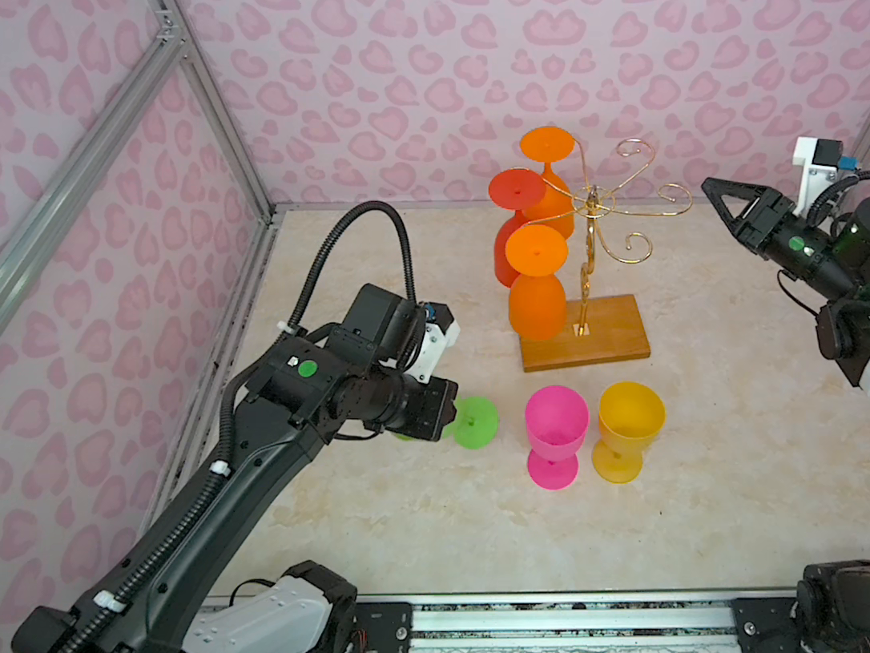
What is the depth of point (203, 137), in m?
1.059
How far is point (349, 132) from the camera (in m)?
1.130
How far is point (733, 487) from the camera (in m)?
0.869
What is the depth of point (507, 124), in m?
1.119
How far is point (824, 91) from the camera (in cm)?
107.2
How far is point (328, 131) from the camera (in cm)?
112.7
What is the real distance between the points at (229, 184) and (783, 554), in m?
1.115
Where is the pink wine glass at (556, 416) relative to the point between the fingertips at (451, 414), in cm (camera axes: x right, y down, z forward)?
13.4, 2.6, 8.8
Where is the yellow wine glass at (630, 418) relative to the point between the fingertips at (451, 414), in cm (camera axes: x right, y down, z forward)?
23.7, 3.1, 9.7
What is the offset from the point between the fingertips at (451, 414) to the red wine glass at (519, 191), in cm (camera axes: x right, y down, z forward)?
8.3, -27.8, 4.6
